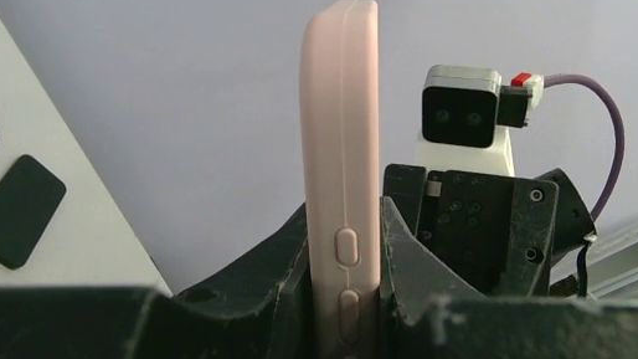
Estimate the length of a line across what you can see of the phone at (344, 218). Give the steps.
Real size ~ 1.2 cm
Edges: (307, 219), (379, 218)
Size in the image = sqrt((379 - 307)**2 + (219 - 218)**2) = 72 px
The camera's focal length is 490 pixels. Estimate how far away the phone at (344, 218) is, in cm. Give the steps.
Depth = focal length * real size / size in the image = 490 * 1.2 / 72 = 8.2 cm
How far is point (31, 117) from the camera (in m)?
0.661
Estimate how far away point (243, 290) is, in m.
0.077
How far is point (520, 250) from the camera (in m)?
0.236
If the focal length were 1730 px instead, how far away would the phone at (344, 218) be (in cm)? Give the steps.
Depth = focal length * real size / size in the image = 1730 * 1.2 / 72 = 28.8 cm
